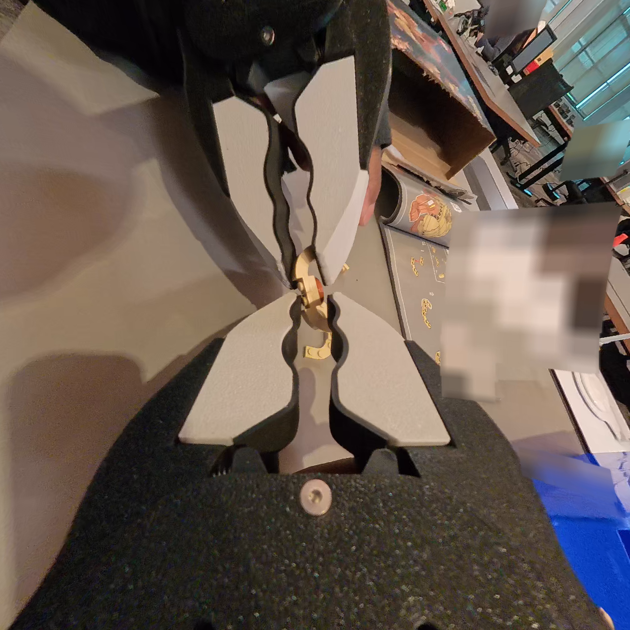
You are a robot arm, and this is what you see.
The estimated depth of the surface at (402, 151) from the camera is 39.6 cm.
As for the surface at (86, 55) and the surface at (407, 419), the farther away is the surface at (86, 55).
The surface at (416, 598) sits 3.9 cm from the camera.
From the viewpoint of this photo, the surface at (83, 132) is 16.9 cm away.
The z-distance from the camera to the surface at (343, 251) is 13.1 cm.
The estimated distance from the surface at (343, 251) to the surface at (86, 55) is 24.7 cm.
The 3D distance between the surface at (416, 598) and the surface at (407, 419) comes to 3.4 cm.
